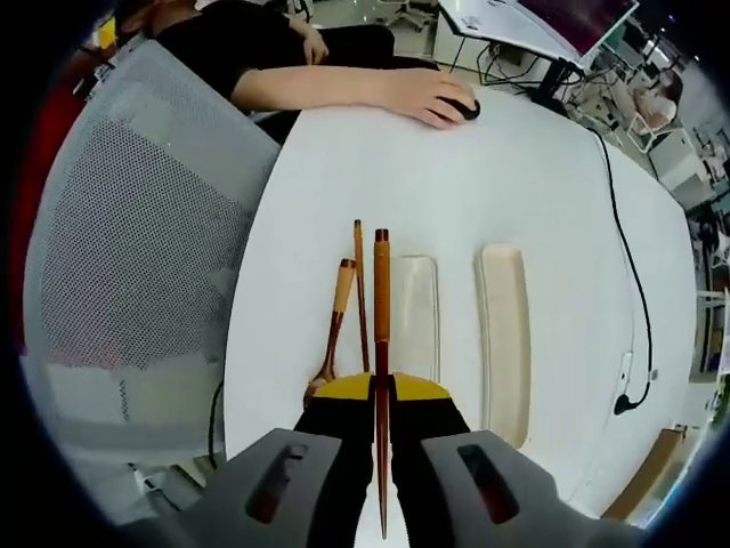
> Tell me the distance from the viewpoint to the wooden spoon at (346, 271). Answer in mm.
246
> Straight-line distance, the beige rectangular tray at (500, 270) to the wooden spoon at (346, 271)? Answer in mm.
169
